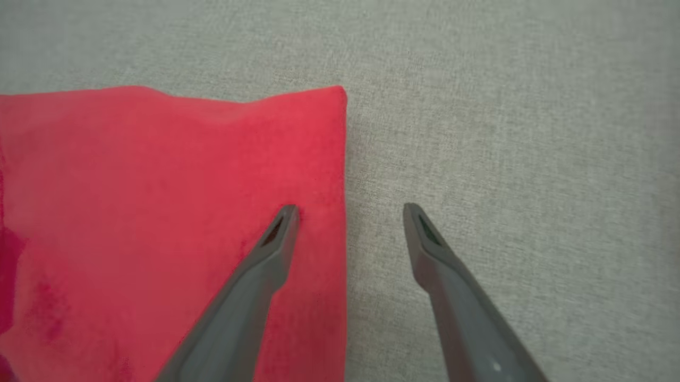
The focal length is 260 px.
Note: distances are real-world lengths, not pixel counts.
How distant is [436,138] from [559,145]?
0.066 meters

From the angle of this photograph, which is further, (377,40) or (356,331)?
(377,40)

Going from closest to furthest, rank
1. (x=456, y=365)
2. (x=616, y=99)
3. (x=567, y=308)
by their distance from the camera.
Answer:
(x=456, y=365) → (x=567, y=308) → (x=616, y=99)

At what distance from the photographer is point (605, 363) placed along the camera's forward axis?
0.109 m

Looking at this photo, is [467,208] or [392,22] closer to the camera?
[467,208]

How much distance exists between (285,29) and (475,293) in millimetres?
193

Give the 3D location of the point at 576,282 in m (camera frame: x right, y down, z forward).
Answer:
(0.113, 0.044, 0.119)

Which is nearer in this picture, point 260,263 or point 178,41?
point 260,263

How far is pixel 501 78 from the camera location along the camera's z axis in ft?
0.507

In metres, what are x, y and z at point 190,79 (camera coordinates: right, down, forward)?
(-0.098, -0.073, 0.172)

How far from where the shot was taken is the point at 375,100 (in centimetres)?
15.4

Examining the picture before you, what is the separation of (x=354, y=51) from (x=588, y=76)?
0.476 feet

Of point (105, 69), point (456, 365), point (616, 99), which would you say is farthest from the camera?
point (105, 69)

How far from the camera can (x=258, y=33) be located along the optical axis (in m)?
0.181

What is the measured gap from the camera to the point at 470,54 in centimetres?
16.1

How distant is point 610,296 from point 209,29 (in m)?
0.287

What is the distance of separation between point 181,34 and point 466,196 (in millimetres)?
222

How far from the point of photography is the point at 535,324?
0.381 feet

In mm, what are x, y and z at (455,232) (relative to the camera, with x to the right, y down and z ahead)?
(58, 21, 129)

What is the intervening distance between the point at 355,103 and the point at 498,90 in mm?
85

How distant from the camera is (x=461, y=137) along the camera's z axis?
0.144 m

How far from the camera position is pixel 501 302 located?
12.0cm

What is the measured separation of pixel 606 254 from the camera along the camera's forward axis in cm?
12.2
